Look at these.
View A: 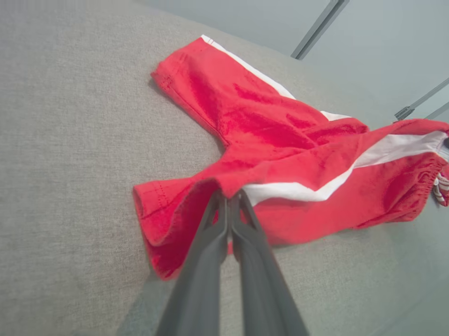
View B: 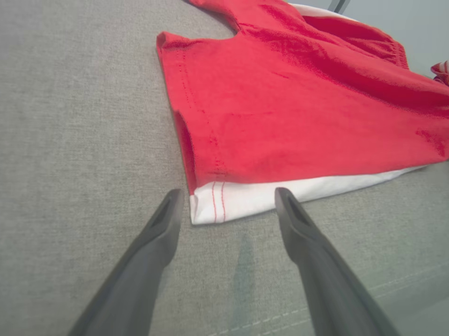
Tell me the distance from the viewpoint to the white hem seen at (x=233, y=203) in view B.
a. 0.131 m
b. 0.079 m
a.
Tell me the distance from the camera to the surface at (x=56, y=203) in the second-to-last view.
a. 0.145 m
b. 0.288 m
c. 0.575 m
a.
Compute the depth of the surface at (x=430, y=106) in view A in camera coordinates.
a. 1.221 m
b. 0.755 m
a.
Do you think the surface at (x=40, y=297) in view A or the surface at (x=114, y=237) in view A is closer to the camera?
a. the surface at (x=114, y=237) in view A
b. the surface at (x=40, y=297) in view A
b.
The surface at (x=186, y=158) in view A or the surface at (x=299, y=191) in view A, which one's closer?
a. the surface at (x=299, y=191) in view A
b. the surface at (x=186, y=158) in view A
a.
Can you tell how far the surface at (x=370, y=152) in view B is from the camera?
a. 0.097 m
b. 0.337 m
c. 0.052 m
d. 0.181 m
d.
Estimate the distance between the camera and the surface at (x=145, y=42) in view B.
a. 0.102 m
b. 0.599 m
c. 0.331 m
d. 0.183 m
d.
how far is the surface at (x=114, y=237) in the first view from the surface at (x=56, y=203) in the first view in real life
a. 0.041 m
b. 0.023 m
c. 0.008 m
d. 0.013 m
a.
